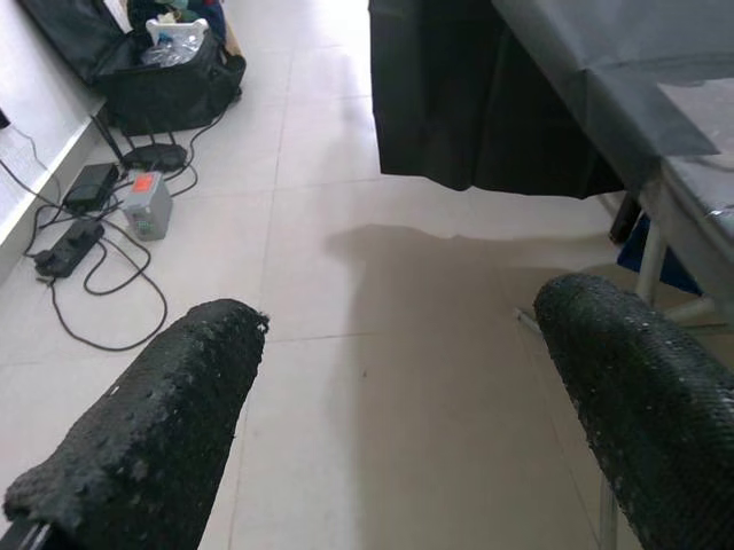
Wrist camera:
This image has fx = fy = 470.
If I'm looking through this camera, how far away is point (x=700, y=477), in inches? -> 2.4 inches.
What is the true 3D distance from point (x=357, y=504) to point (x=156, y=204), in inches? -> 35.8 inches.
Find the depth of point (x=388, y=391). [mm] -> 905 millimeters.
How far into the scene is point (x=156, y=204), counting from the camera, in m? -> 1.236 meters.
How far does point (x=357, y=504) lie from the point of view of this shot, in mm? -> 785 millimeters.
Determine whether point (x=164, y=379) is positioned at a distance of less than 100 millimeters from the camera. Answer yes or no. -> Yes.
